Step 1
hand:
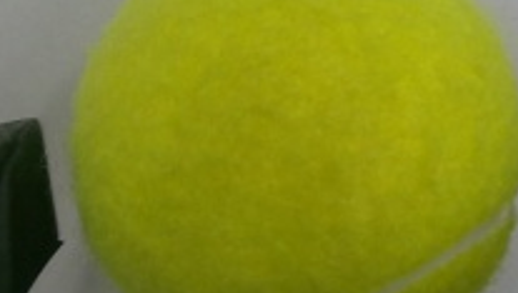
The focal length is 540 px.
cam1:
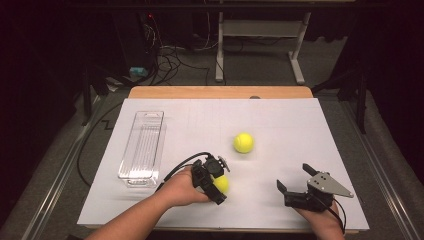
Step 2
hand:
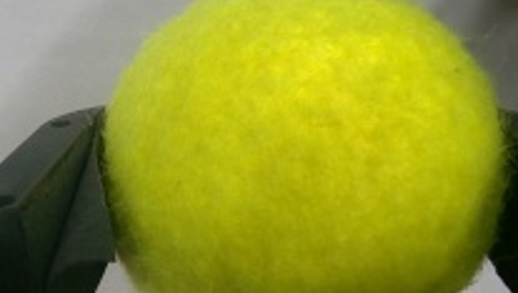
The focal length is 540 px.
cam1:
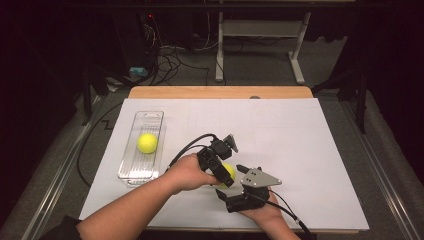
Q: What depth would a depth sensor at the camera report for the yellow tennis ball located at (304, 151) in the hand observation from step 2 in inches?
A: Its depth is about 3 in.
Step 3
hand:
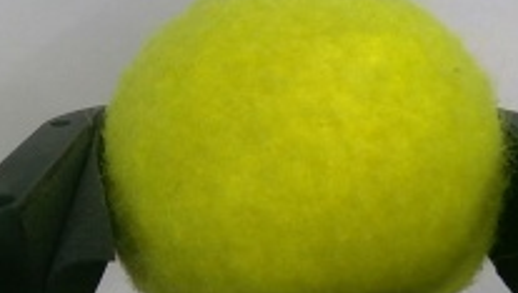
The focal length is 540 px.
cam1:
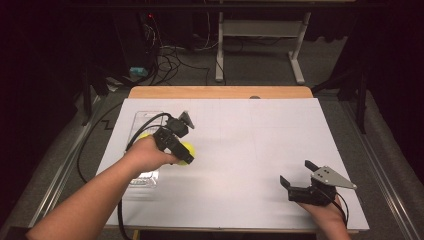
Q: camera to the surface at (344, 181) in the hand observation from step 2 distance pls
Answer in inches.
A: The camera is 3 in from the surface at (344, 181) in the hand observation from step 2.
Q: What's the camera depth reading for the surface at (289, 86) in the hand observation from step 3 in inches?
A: It's 3 in away.
